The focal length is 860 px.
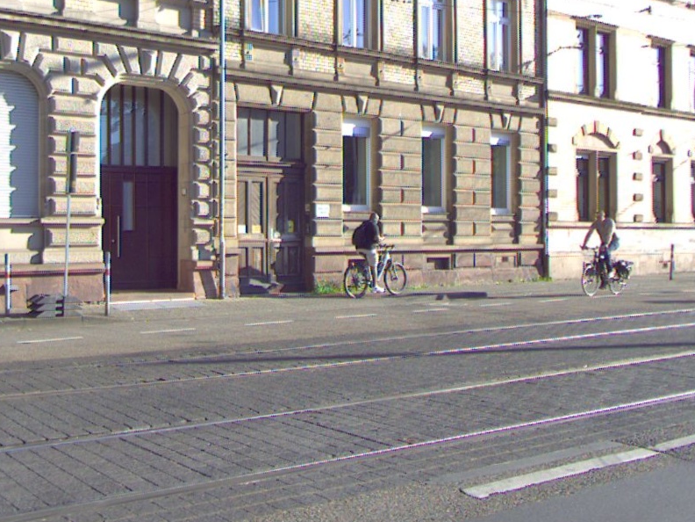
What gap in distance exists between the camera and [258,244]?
18.8 m

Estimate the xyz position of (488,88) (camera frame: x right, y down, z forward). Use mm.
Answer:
(3657, -4403, 23652)

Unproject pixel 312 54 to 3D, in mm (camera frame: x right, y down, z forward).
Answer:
(-792, -4459, 19383)

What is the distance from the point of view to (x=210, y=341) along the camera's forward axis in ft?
36.1

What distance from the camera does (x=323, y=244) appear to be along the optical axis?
19.6 meters

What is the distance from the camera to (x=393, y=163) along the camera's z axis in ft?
69.6

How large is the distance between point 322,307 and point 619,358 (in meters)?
6.83

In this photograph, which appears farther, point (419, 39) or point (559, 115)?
point (559, 115)

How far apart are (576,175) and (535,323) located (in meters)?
14.1

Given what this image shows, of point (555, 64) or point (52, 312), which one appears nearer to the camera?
point (52, 312)

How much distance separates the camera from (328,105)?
64.7 ft

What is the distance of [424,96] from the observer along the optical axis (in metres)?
21.9

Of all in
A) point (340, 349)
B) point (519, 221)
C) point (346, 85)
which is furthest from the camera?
point (519, 221)

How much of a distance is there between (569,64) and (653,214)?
6.38 meters

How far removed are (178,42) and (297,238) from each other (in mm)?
5045

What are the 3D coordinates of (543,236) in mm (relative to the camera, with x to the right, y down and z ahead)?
(5310, -668, 25187)

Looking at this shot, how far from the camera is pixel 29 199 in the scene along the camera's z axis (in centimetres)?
1502

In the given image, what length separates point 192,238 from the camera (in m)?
17.2

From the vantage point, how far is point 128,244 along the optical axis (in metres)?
17.5

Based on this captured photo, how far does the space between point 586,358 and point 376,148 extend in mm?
11458

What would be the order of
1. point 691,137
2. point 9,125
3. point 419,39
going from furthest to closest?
point 691,137 > point 419,39 > point 9,125

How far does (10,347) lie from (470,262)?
15013 millimetres

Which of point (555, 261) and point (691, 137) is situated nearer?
point (555, 261)
